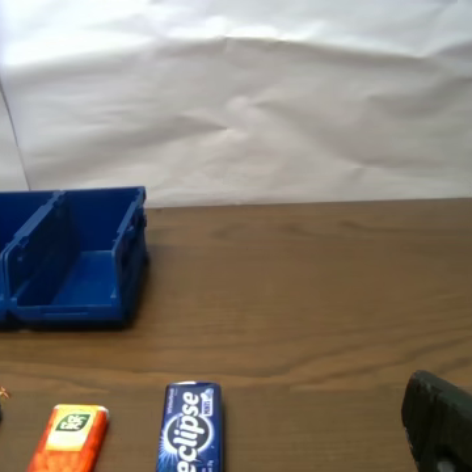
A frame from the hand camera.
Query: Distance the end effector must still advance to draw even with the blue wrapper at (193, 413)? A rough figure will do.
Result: 12 centimetres
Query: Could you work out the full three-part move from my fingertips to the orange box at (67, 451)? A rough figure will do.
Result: Left: 9 centimetres / down: 17 centimetres / forward: 10 centimetres
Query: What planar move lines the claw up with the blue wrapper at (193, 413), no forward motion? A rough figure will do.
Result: Left: 1 centimetre / down: 15 centimetres
